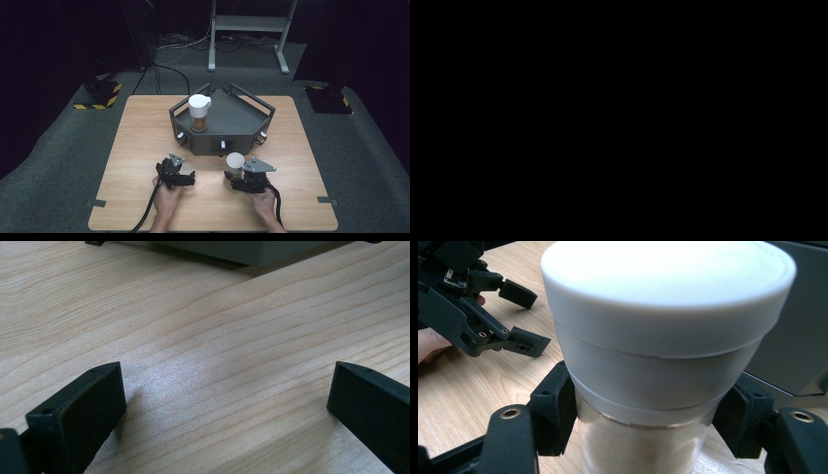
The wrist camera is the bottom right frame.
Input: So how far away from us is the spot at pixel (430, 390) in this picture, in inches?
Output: Estimated at 6.2 inches.
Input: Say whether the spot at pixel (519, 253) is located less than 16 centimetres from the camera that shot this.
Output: No.
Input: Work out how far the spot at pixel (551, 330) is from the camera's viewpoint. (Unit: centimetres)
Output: Somewhere near 21.0 centimetres.
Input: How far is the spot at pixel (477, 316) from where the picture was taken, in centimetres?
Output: Maybe 13.9 centimetres.
